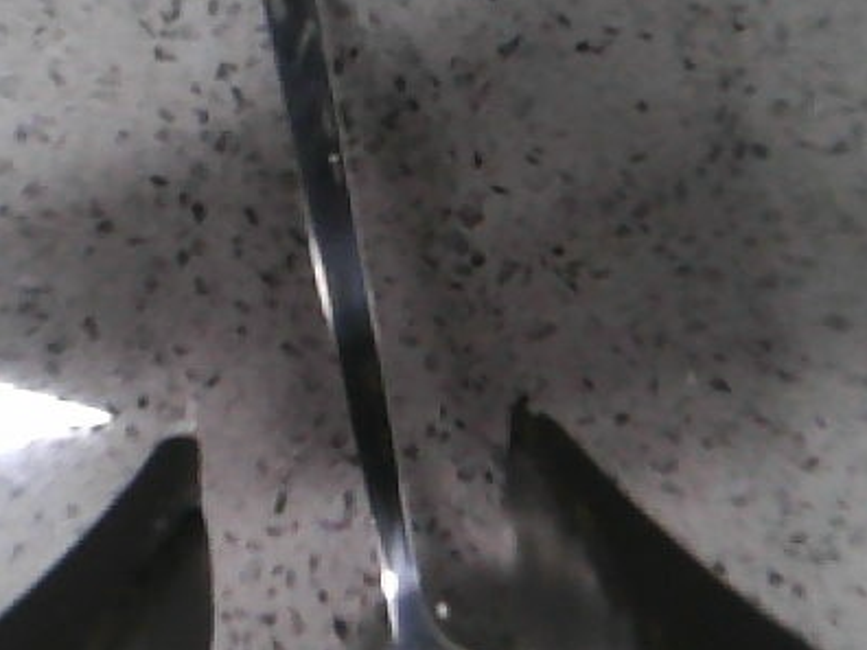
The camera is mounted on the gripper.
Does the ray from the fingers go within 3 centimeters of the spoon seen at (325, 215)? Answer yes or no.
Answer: yes
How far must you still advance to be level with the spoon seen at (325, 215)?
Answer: about 0.039 meters
